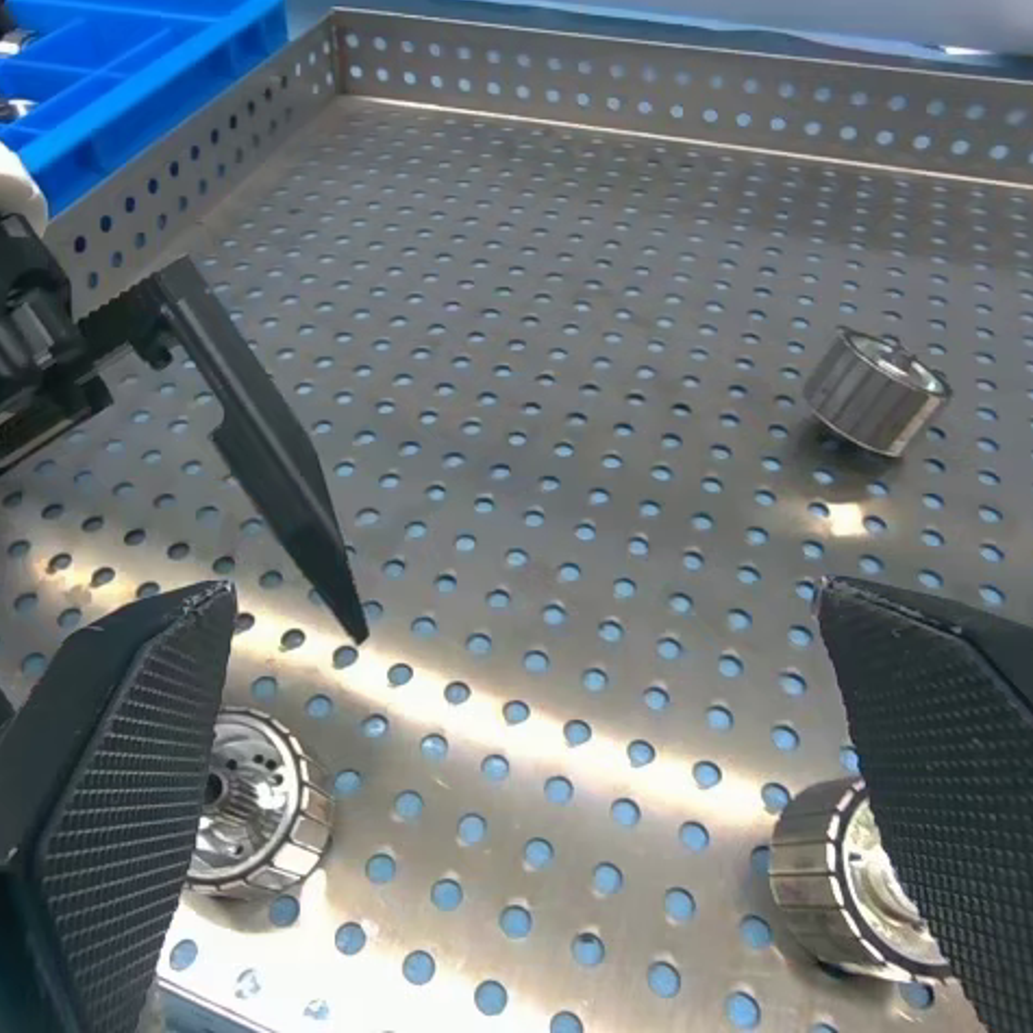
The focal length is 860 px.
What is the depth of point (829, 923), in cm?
16.4
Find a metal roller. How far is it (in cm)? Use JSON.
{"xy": [870, 392], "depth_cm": 25.9}
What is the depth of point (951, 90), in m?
0.383
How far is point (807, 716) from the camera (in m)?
0.220
